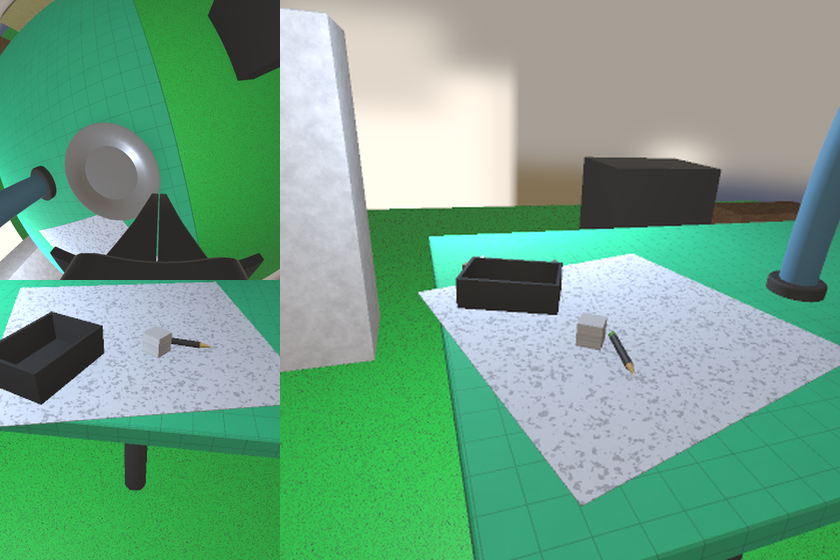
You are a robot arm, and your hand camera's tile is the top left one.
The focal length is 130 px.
Prompt: Tell me the distance from the camera to the plate at [111, 170]. Answer in inches. Round it. Spell it out.
Response: Nine inches.

Prompt: in the picture how much farther away the point at [226, 53] is than the point at [160, 100]
Answer in inches. Round it. Spell it out.
Response: Twenty-six inches.

Prompt: I want to know how far the point at [70, 237] is from the camera. Answer in inches. Round it. Spell it out.
Response: Twelve inches.

